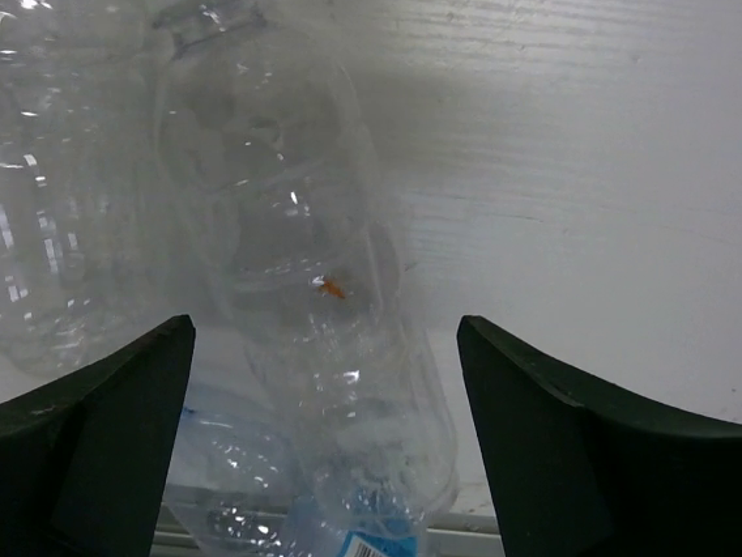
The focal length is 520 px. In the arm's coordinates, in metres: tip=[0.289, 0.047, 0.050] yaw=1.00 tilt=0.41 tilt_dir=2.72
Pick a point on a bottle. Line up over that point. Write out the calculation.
Bottle: at (29, 86)
Where the gripper would land: (334, 243)
Offset right in the picture ≈ -0.108 m
Offset up in the picture ≈ 0.060 m
Picture right, in the arm's axes = (cos(yaw), sin(yaw)) = (cos(1.00), sin(1.00)) = (0.540, 0.841)
Picture up, in the arm's axes = (-sin(yaw), cos(yaw)) = (-0.841, 0.540)
Move = offset right × picture right + offset up × picture up = -0.108 × (0.540, 0.841) + 0.060 × (-0.841, 0.540) = (-0.109, -0.058) m
New position = tip + move = (0.289, 0.047) + (-0.109, -0.058) = (0.180, -0.011) m
Length of the move = √((-0.109)² + (-0.058)²) = 0.123 m
Lined up before the move (within 0.02 m)? 0.123 ≥ 0.02, so no
